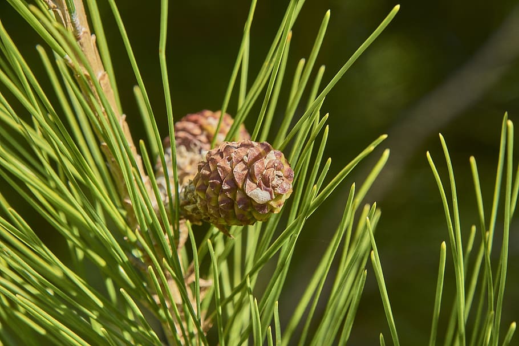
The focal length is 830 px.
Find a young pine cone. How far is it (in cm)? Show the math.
Pixel: (239, 185)
Edges: (181, 206), (289, 165)
Size in the image = sqrt((289 - 181)^2 + (206 - 165)^2) = 116 px
Actual size: about 2.3 cm
Distance from the camera = focal length * actual size / size in the image = 830 * 2.3 / 116 = 16.5 cm
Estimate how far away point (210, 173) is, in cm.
16.5
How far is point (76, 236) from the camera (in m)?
0.18
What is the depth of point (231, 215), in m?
0.16
